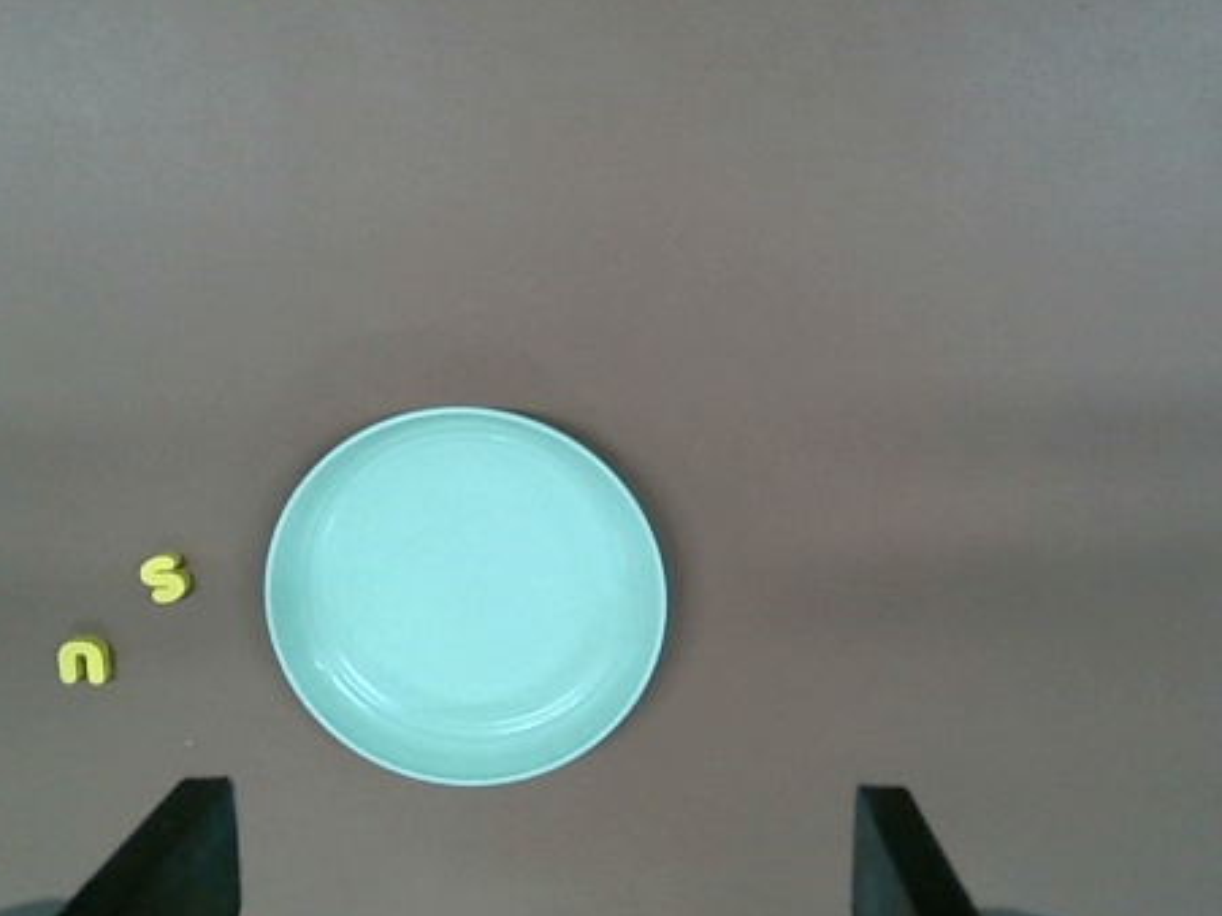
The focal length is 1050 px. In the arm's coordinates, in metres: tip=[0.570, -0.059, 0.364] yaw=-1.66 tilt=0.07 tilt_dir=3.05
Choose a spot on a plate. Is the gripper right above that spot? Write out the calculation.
Plate: at (464, 592)
Going straight down, the gripper lands at: (594, 414)
Gap right in the image: about -0.069 m
Gap up in the image: about -0.092 m
Image right, in the arm's axes = (cos(yaw), sin(yaw)) = (cos(-1.66), sin(-1.66)) = (-0.089, -0.996)
Image up, in the arm's axes = (-sin(yaw), cos(yaw)) = (0.996, -0.089)
Move = gap right * image right + gap up * image up = -0.069 * (-0.089, -0.996) + (-0.092) * (0.996, -0.089) = (-0.085, 0.077) m
New position = tip + move = (0.570, -0.059) + (-0.085, 0.077) = (0.485, 0.018) m
Length of the move = sqrt((-0.085)^2 + 0.077^2) = 0.115 m
Lined up (within 0.02 m)? 0.115 >= 0.02, so no
